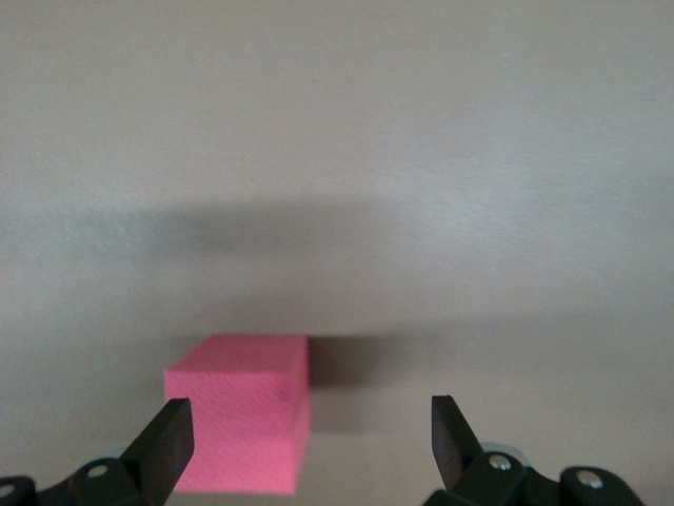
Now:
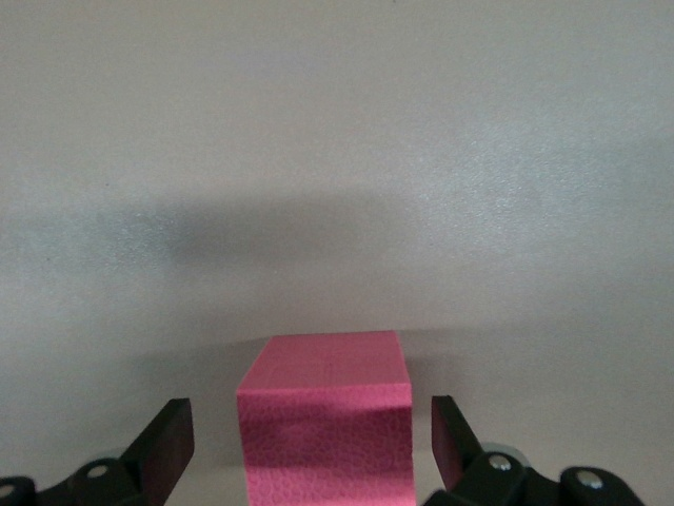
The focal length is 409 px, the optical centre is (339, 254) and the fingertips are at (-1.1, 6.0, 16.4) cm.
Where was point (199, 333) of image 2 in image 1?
[178, 324]
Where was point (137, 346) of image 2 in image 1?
[114, 333]
